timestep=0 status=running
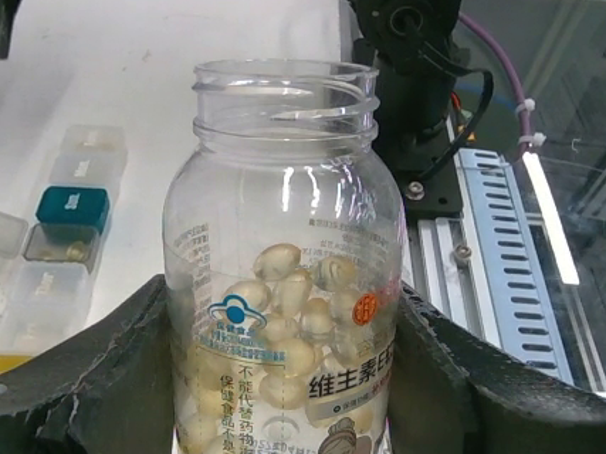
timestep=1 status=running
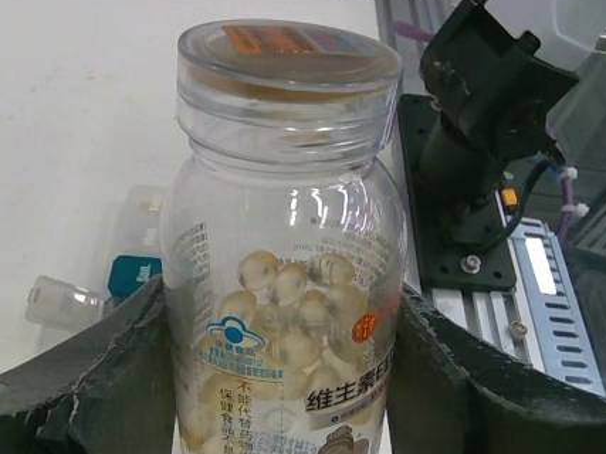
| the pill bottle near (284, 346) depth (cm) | 10.0 |
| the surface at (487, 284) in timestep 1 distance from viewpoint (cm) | 39.9 |
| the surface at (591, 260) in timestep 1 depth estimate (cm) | 43.5 |
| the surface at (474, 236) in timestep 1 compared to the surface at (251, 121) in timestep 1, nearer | surface at (251, 121) in timestep 1 |
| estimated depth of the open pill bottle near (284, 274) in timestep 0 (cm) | 9.8 |
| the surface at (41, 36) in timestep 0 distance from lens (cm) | 47.4 |
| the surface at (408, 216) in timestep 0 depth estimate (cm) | 38.7 |
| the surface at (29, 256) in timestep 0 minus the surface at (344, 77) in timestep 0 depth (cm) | 22.3 |
